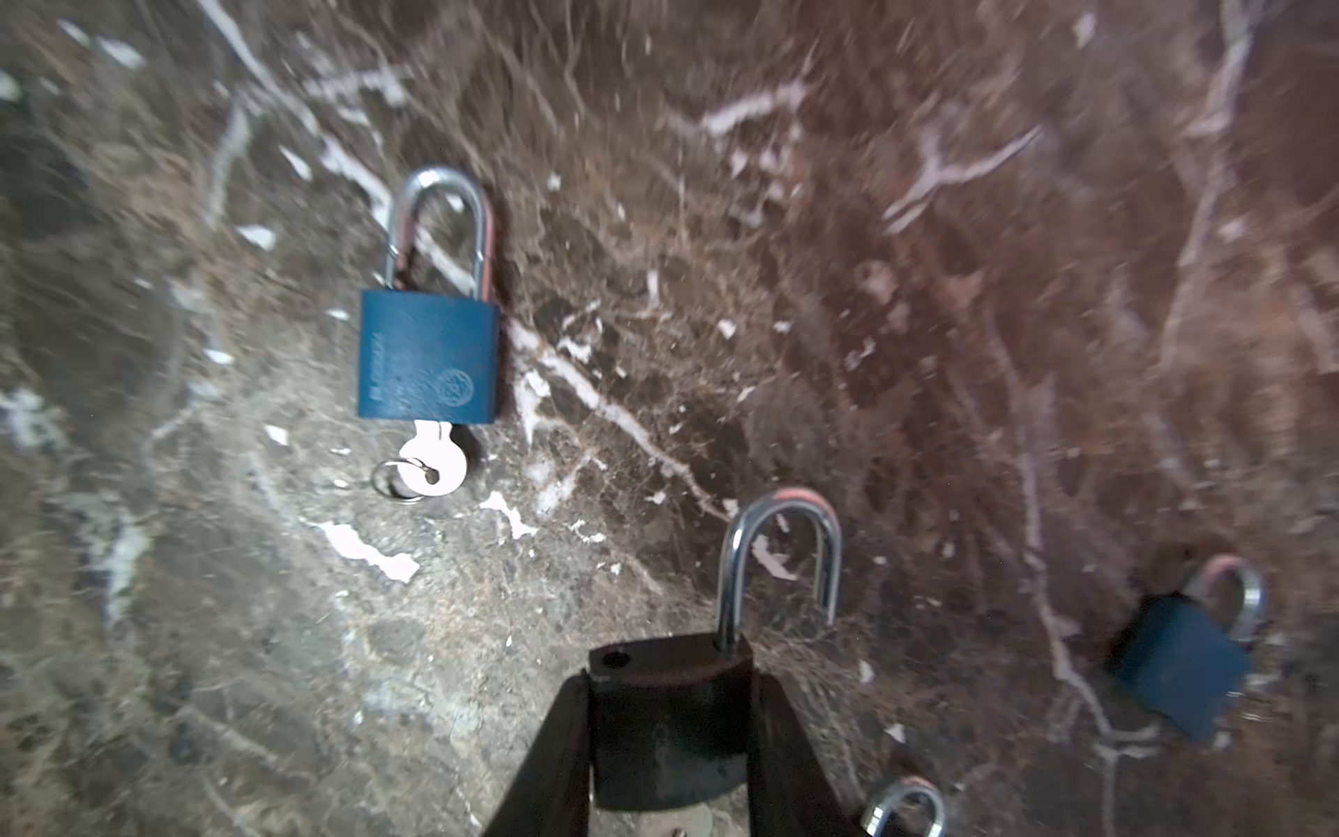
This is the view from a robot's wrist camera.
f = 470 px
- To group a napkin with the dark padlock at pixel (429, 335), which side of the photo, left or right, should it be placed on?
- left
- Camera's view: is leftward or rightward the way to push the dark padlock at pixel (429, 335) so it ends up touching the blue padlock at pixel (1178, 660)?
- rightward
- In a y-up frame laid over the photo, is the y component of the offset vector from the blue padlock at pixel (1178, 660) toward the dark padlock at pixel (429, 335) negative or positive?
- positive
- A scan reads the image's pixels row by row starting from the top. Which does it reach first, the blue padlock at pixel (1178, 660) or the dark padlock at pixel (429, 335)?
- the dark padlock
